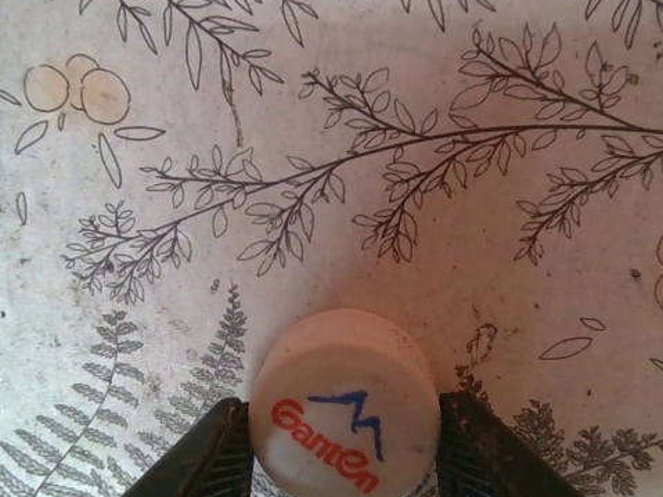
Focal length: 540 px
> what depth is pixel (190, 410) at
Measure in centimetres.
About 10.2cm.
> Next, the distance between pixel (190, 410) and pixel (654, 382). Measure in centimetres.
My estimate is 8.4cm.
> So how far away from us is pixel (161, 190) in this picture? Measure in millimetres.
It's 94mm away.
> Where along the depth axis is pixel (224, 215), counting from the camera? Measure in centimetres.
Roughly 9.4cm from the viewpoint.
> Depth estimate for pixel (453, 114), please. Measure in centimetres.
It's roughly 8.8cm from the lens.
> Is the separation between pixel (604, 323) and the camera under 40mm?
Nope.
